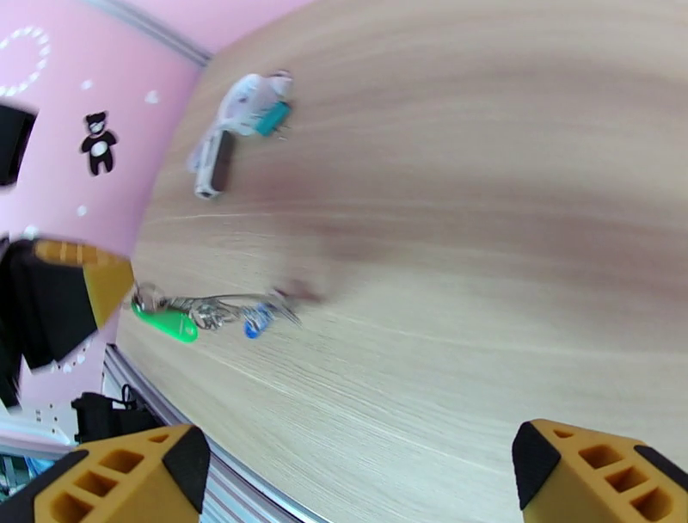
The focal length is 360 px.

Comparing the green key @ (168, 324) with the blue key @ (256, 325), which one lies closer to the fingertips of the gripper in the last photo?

The green key.

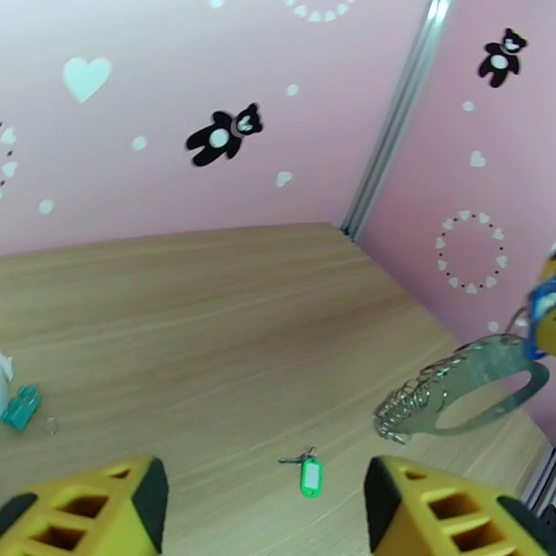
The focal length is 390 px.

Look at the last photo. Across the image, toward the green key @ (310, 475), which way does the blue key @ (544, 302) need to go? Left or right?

Left.

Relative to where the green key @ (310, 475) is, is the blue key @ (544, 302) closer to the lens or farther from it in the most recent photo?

Closer.

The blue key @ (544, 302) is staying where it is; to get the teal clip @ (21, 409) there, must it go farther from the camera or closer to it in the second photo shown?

Closer.

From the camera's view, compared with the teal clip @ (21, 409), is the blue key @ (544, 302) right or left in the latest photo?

Right.

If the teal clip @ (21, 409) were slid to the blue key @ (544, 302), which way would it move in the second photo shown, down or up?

Up.

